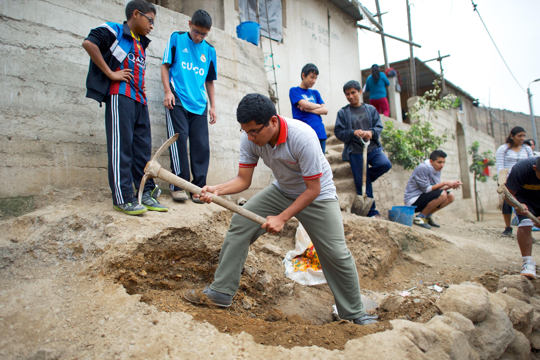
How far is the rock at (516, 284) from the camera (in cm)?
297.5
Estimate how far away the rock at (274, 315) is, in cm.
224.4
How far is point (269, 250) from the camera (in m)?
3.152
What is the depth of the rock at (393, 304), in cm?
246.1
